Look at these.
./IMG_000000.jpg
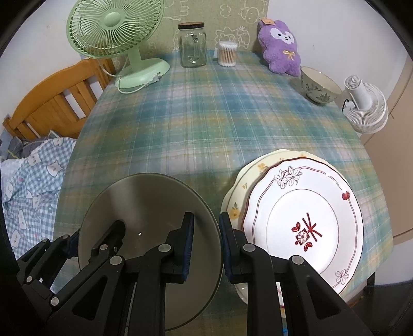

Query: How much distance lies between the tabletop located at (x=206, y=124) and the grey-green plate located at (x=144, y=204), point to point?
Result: 18.3 cm.
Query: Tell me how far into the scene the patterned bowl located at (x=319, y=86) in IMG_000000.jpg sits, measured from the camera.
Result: 25.0 cm.
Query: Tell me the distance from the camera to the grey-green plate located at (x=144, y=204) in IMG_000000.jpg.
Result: 14.1 cm.
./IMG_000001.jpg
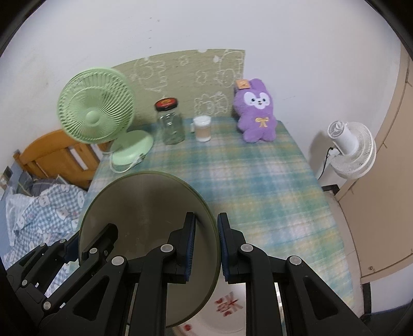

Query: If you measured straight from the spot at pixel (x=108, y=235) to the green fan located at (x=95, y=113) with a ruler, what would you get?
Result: 29.8 cm.
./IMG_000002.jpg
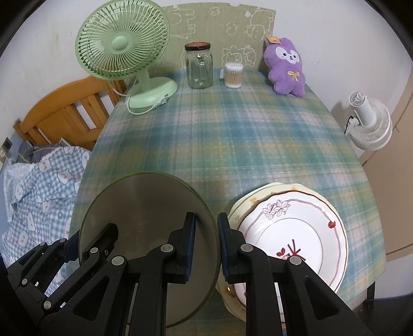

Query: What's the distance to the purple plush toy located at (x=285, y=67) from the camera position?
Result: 35.7 cm.
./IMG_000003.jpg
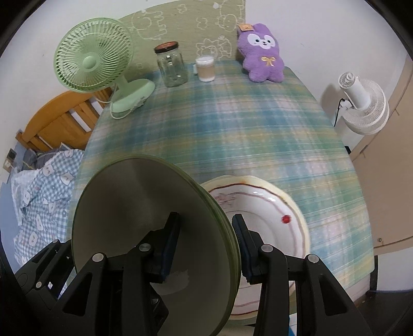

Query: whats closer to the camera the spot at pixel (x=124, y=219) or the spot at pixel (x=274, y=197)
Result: The spot at pixel (x=124, y=219).
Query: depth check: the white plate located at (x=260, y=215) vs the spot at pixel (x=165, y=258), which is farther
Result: The white plate located at (x=260, y=215).
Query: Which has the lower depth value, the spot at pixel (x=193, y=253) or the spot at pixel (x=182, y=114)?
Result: The spot at pixel (x=193, y=253).
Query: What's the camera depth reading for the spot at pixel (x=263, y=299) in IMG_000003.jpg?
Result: 4.7 cm.
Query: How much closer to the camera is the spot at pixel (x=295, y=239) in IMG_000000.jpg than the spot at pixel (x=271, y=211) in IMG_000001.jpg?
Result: 19.4 cm.
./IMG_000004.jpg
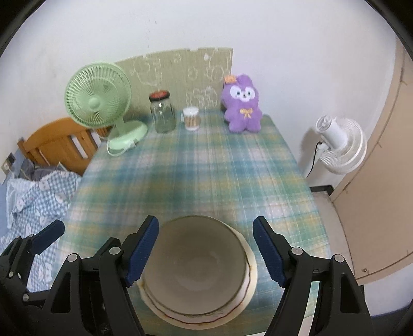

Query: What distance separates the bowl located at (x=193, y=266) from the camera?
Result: 16.2 cm.
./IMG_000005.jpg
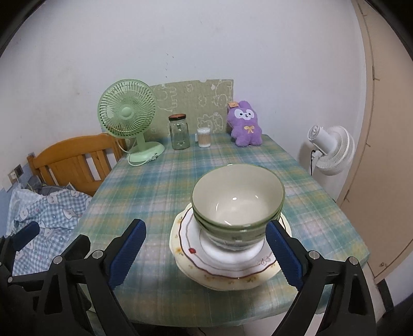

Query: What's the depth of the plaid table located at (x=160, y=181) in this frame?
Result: 47.1 cm.
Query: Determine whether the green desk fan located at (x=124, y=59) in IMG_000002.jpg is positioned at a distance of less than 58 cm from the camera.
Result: Yes.
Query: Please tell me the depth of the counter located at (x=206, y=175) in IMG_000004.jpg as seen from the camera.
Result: 41.8 cm.
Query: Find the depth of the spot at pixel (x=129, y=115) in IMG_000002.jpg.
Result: 38.5 cm.
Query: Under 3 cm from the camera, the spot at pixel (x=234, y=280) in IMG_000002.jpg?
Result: No.
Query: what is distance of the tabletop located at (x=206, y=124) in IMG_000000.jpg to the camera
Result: 26.9 cm.
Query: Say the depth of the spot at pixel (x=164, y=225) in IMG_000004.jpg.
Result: 19.9 cm.
